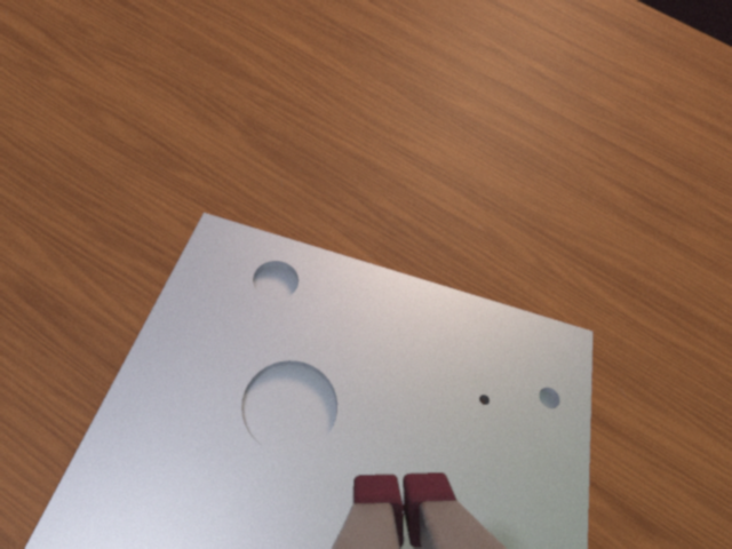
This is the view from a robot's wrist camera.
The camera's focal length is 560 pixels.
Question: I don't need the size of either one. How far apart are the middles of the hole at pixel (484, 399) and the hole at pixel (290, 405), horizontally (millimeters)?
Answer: ~85 mm

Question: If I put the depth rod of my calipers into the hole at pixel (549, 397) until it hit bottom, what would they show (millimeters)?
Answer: ~4 mm

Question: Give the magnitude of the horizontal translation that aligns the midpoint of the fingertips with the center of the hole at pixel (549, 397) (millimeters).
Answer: ~108 mm

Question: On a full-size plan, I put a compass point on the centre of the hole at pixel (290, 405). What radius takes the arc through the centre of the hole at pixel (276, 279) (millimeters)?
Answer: ~60 mm

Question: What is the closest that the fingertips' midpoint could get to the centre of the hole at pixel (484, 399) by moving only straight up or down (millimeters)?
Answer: ~82 mm

